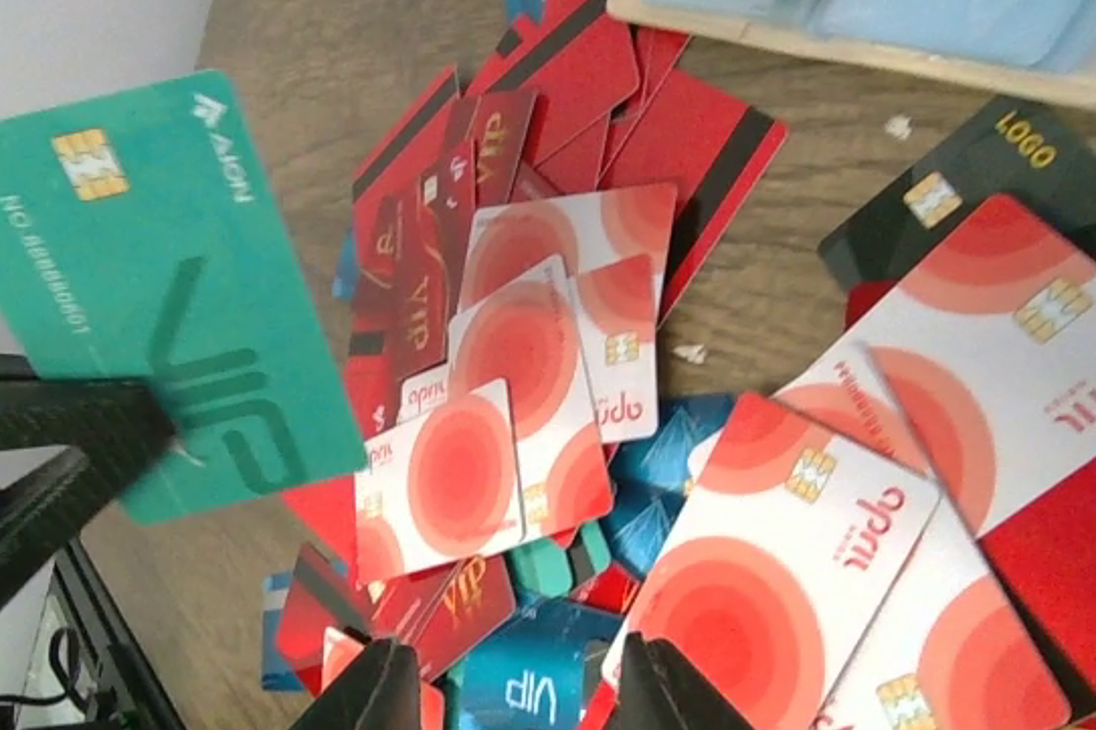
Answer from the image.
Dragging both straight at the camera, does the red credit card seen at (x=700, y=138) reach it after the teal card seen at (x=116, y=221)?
yes
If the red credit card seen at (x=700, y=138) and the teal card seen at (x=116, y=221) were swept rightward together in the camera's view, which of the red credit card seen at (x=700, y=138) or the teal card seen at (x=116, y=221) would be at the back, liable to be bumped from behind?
the teal card
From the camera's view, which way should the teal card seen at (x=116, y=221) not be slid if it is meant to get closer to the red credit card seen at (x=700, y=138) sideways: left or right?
left
